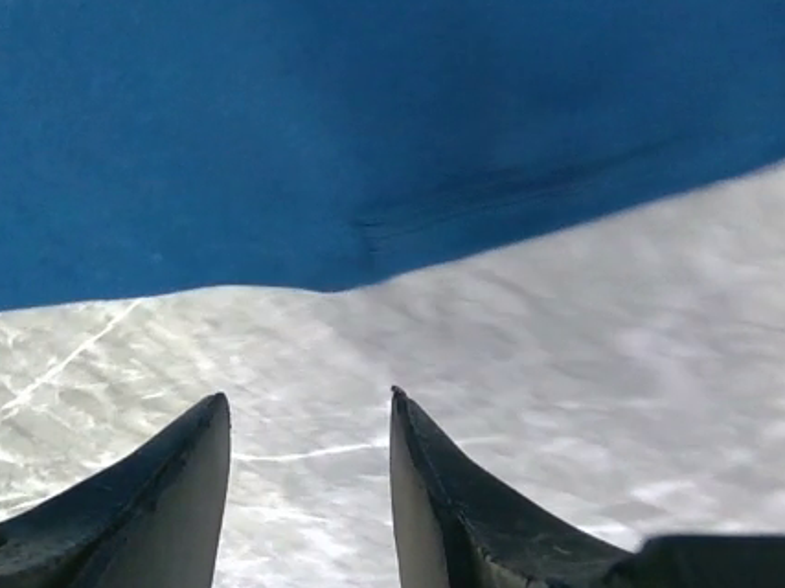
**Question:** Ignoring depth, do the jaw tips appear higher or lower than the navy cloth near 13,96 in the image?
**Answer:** lower

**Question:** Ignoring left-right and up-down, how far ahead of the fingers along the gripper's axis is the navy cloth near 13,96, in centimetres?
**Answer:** 5

